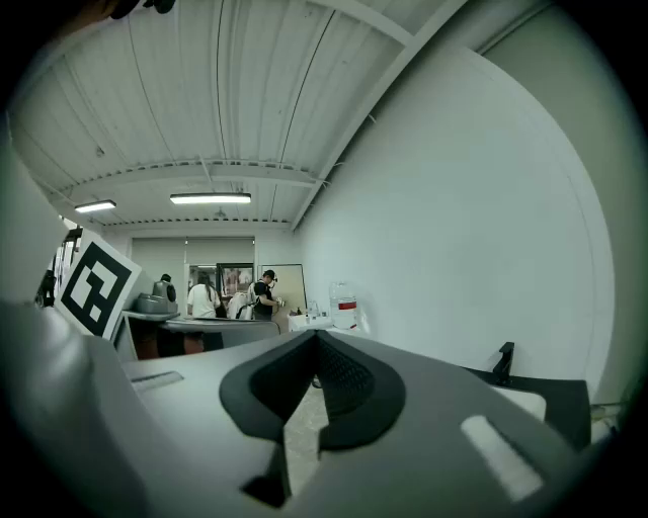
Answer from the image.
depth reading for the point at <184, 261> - 2962 millimeters
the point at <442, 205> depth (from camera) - 717 millimeters
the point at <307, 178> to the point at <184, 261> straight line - 3486 millimeters
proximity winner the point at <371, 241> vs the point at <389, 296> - the point at <389, 296>
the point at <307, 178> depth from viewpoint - 2081 millimeters
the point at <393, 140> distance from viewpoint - 989 millimeters
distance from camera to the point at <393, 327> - 1070 millimeters
